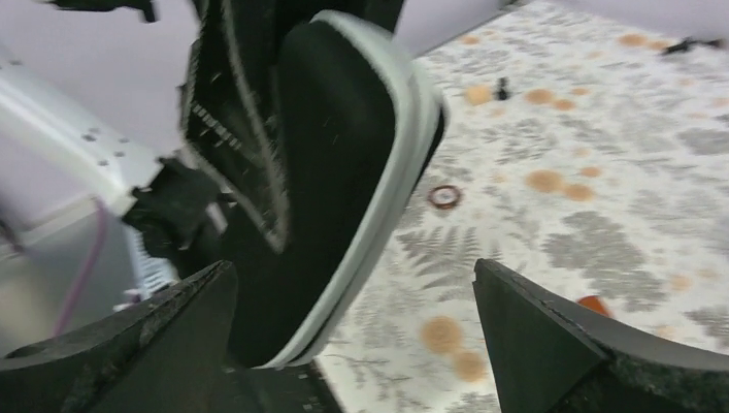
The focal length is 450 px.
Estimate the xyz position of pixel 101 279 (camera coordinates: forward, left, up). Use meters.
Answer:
(0.581, 0.350, -0.097)

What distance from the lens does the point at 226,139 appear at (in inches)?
8.16

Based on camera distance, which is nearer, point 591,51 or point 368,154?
point 368,154

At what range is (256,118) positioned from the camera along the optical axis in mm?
182

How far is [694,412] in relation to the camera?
0.173 feet

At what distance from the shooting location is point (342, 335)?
0.450 meters

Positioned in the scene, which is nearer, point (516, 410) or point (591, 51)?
point (516, 410)

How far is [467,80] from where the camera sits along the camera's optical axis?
2.397 feet

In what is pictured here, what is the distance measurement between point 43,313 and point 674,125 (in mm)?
836

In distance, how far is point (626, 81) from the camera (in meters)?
0.642

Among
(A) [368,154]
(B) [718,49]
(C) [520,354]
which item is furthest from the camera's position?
(B) [718,49]

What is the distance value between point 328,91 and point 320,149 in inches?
0.83

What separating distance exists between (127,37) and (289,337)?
627 millimetres

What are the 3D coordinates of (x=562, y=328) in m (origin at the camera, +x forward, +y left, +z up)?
(0.088, -0.039, -0.024)

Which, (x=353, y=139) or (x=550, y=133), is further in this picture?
(x=550, y=133)

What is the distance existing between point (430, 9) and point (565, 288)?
64.5 centimetres

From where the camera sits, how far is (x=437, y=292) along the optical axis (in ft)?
1.513

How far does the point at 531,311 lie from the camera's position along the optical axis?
0.101 meters

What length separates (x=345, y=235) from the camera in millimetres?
167

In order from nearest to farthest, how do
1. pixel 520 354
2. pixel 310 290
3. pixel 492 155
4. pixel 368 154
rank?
pixel 520 354, pixel 368 154, pixel 310 290, pixel 492 155

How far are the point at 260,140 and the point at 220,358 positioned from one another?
92 mm

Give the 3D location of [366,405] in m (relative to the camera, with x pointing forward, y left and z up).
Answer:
(0.394, -0.002, -0.177)

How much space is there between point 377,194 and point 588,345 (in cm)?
9.0
